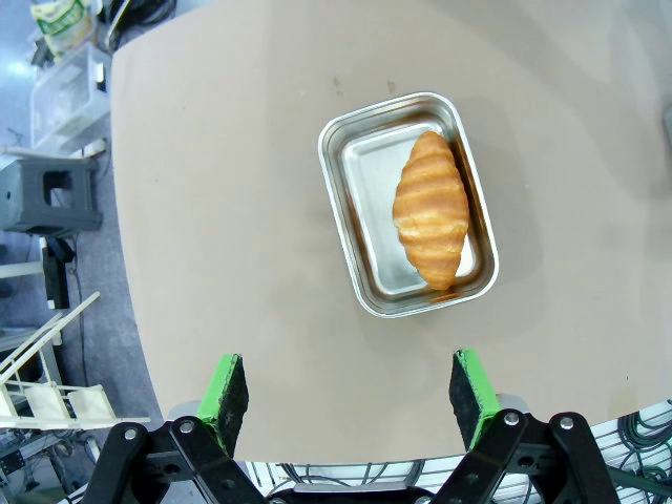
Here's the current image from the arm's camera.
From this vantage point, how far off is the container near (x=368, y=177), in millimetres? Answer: Roughly 375 mm from the viewpoint.
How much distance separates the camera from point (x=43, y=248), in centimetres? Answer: Depth: 152.9 cm.
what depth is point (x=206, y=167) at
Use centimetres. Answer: 41.9 cm.
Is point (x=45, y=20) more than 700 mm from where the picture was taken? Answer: yep
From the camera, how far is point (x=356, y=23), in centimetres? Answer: The depth is 36.5 cm.
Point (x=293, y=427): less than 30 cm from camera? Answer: nope
